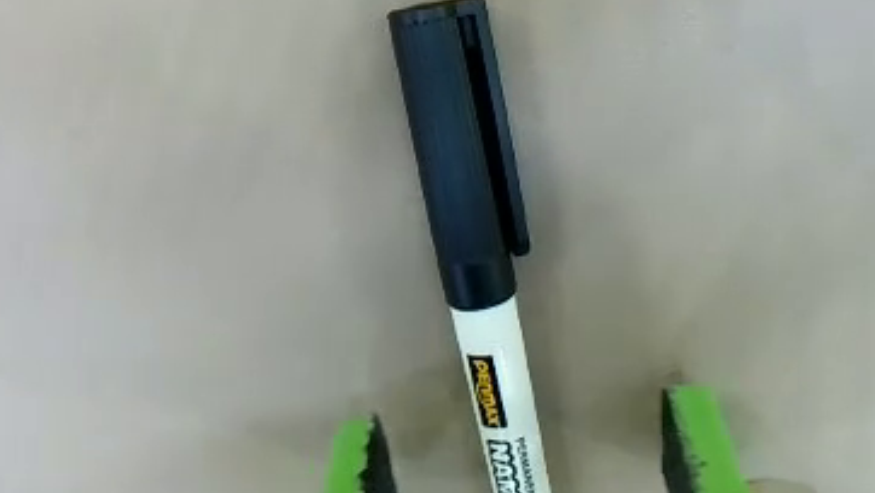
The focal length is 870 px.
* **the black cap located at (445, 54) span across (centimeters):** 1.5
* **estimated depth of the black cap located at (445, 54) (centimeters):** 13.5
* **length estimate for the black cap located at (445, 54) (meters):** 0.050
